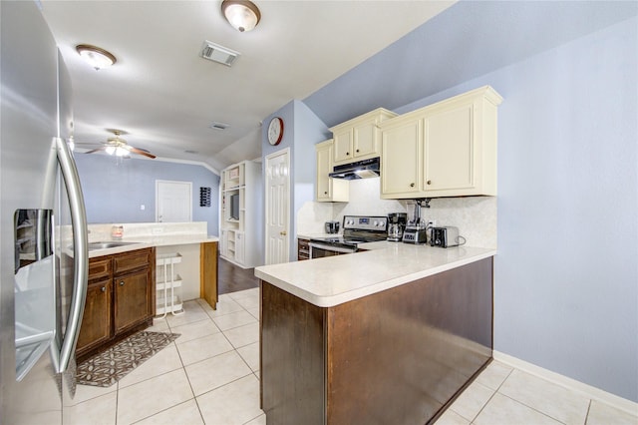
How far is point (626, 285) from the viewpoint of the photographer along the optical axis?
164cm

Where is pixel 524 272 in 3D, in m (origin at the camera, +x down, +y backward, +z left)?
(0.47, -2.05, -1.62)

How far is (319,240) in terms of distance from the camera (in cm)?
302

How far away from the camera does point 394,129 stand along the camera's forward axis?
101 inches

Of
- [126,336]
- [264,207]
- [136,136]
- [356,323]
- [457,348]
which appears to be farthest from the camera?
[136,136]

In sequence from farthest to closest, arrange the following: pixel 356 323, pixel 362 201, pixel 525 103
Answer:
pixel 362 201 → pixel 525 103 → pixel 356 323

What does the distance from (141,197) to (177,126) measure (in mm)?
3346

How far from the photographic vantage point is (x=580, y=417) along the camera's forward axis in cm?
158

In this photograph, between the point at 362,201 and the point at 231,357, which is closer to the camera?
the point at 231,357

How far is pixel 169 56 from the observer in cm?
259

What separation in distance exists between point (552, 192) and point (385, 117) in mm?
1598

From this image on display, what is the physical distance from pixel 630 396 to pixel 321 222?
3072mm

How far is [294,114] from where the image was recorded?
3.56m

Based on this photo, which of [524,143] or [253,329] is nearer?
[524,143]

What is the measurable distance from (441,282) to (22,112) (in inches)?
71.8

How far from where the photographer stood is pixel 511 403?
5.53ft

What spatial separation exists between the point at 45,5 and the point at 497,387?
168 inches

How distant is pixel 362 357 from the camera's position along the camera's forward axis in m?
1.13

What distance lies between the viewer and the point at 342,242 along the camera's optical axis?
8.86 feet

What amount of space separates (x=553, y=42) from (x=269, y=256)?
381 centimetres

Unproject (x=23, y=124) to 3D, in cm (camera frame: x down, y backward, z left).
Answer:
(-19, -58, 65)

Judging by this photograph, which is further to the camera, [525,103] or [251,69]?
[251,69]

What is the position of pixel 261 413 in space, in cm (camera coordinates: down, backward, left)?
(123, -160, 35)
